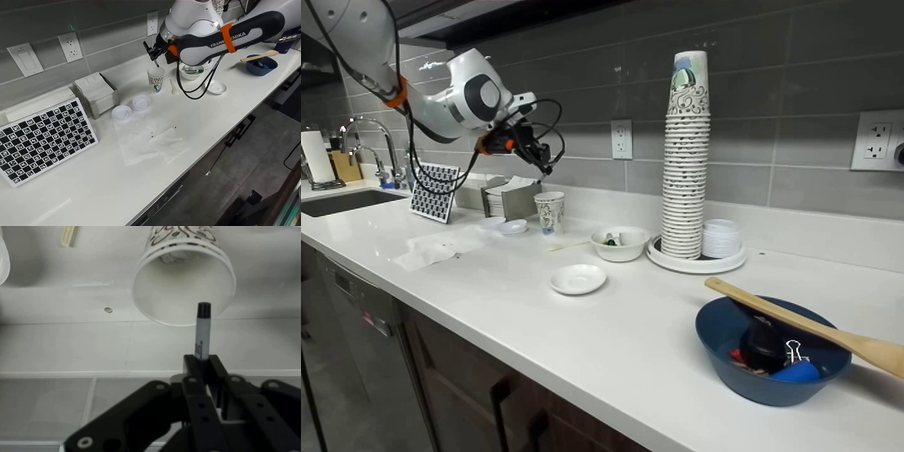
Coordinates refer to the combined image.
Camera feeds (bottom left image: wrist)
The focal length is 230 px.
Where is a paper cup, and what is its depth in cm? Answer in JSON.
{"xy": [183, 288], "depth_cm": 25.0}
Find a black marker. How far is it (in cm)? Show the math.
Location: (202, 334)
Opposite edges: (201, 361), (204, 301)
Size in the image = sqrt((204 - 201)^2 + (361 - 301)^2) = 60 px
Real size ≈ 3.9 cm
Depth = focal length * real size / size in the image = 230 * 3.9 / 60 = 14.9 cm
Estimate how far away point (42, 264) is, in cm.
33.0
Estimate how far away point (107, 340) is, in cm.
41.1
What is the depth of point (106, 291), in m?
0.370
